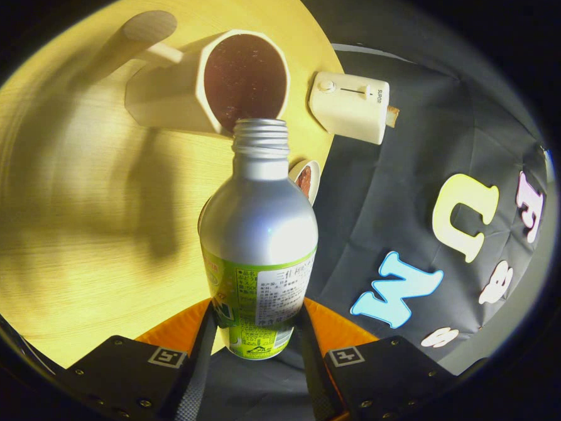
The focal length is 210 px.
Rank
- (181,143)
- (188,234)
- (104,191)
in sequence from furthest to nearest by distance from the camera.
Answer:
(188,234)
(181,143)
(104,191)

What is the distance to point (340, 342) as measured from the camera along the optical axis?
81mm

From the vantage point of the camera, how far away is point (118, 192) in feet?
0.54

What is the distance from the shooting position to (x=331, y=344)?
7.9 cm

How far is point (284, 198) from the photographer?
0.288 feet

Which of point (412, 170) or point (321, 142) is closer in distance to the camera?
point (321, 142)

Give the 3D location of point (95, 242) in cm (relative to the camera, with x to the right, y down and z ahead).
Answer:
(-19.6, 3.6, 15.0)

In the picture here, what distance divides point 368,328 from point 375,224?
49.5cm

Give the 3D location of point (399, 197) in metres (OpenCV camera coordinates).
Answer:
(0.418, -0.056, 0.637)

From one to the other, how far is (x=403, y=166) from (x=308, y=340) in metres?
0.73

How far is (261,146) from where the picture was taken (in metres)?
0.08

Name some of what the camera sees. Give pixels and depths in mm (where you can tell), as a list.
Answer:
- small round coaster (204, 218)
- knob (326, 86): 352 mm
- cream faceted cup (208, 86)
- bottle (258, 237): 80 mm
- pale wood bench (70, 193)

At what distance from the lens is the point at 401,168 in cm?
63.1

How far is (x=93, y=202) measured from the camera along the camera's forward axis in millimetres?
141

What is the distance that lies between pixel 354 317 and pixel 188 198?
79.2cm

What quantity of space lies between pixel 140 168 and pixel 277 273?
0.19m

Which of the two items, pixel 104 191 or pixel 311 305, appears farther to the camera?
pixel 104 191

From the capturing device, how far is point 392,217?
2.122ft
